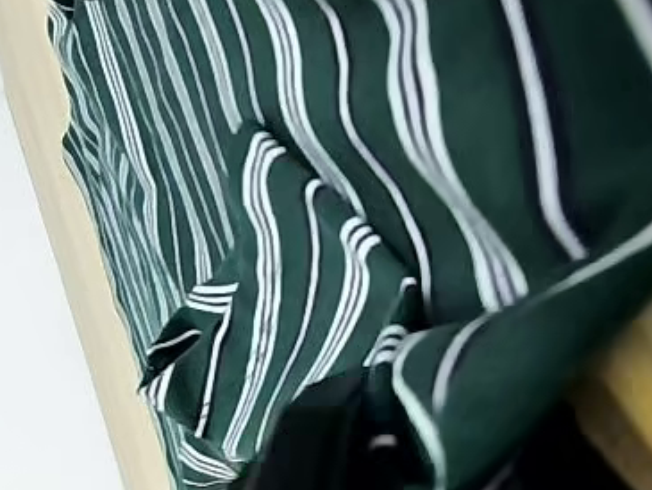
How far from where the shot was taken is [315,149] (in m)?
0.120

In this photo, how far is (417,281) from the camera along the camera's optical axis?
9.5cm

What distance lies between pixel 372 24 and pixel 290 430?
67 millimetres

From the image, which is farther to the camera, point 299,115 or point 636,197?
point 299,115

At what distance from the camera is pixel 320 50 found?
11.2cm

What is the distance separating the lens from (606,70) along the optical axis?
0.063 m

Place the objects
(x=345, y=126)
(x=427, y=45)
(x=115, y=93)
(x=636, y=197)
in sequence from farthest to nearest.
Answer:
(x=115, y=93) → (x=345, y=126) → (x=427, y=45) → (x=636, y=197)

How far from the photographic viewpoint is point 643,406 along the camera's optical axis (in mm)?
67

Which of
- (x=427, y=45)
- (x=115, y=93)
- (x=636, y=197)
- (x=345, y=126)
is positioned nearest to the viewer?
(x=636, y=197)

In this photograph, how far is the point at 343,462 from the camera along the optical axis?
6.3cm

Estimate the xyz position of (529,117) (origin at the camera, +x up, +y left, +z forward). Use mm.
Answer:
(17, -27, 72)

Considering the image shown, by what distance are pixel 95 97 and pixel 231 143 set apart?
0.526ft

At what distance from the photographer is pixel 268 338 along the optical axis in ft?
0.482

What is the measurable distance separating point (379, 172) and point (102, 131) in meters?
0.232

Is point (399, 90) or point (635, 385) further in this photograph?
point (399, 90)

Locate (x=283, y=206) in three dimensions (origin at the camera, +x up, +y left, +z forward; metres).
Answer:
(0.009, 0.010, 0.137)

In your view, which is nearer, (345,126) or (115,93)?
(345,126)

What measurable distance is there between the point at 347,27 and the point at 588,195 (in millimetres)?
56

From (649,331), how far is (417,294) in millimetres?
40

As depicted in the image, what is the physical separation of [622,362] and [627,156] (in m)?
0.026

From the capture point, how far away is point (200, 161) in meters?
0.186

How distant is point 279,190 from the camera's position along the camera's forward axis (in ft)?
0.450

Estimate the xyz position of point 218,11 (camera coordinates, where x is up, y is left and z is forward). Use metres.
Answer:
(0.059, 0.026, 0.156)
